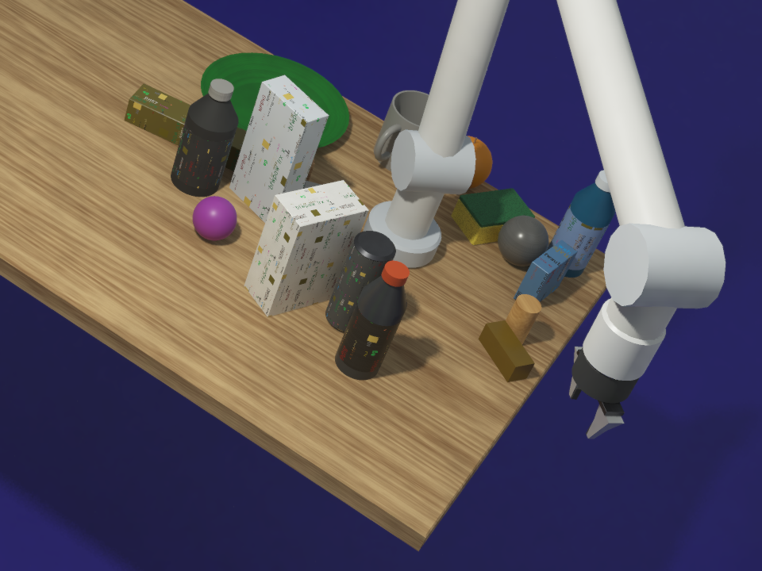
**How far apart are the ball at pixel (214, 218) and the point at (138, 43) in real space, point to point? Roughly is fine.**
0.4 meters

**the depth at the point at (119, 24)? Roughly is fine.**
2.1 meters

**What's the z-distance of the box at pixel (304, 247) from the camera? Roughly is fine.**
1.7 meters

